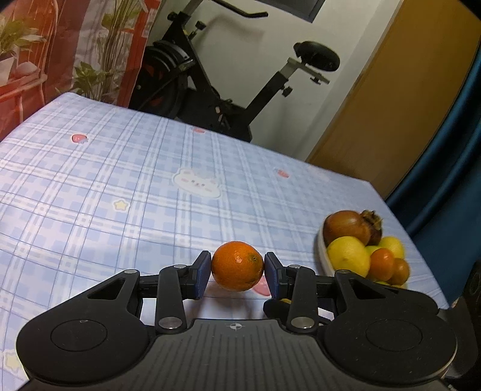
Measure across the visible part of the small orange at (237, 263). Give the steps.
Actual span: about 3.4 cm
Edges: (237, 241), (237, 291)
Apparent span = 291 - 241 = 50 px
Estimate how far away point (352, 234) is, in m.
0.259
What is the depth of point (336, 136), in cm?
62.0
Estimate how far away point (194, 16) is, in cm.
97.1
